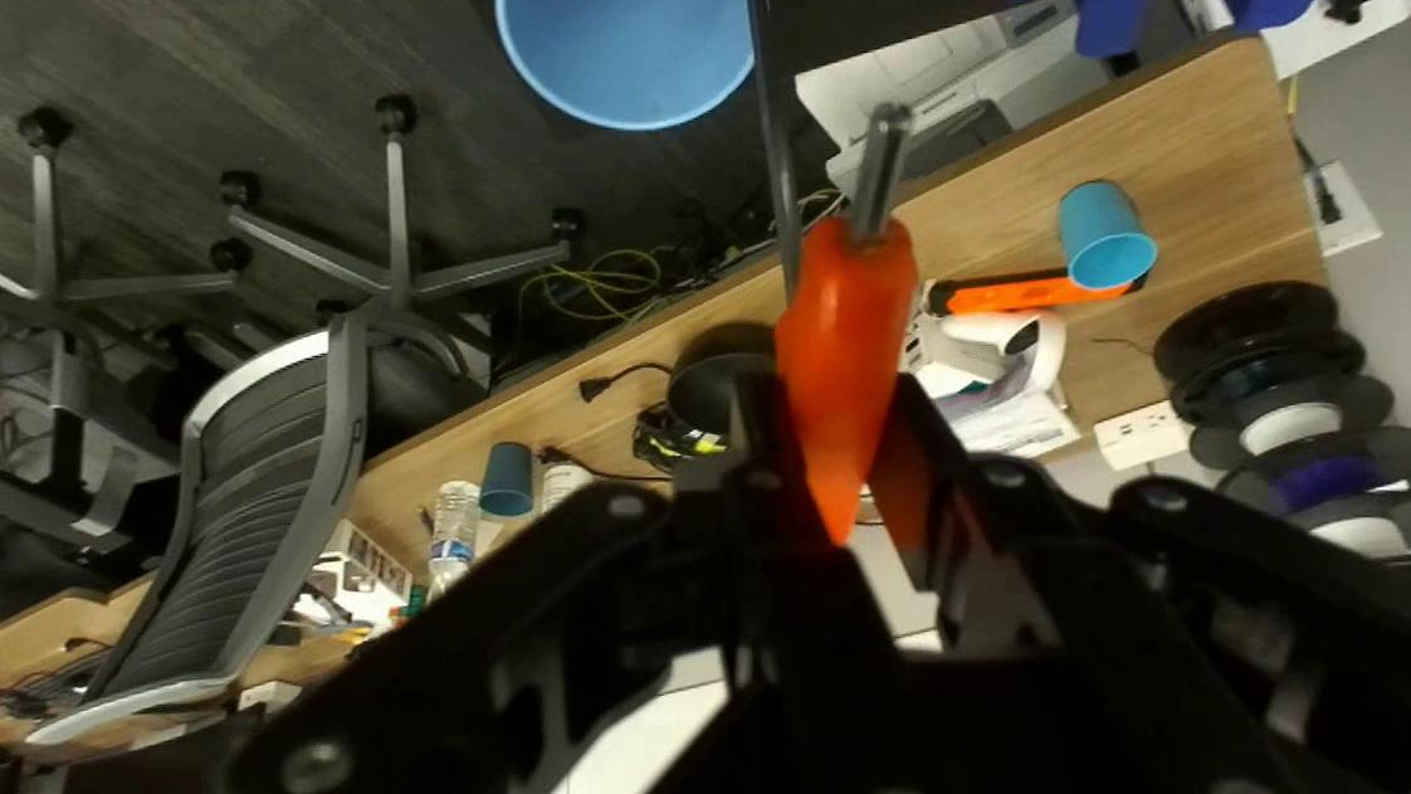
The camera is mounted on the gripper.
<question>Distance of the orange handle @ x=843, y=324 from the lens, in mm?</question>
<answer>138</answer>
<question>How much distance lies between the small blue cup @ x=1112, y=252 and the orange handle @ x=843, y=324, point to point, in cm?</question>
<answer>81.2</answer>
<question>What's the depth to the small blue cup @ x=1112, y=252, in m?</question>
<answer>0.851</answer>
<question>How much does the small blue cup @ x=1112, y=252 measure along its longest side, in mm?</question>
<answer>100</answer>
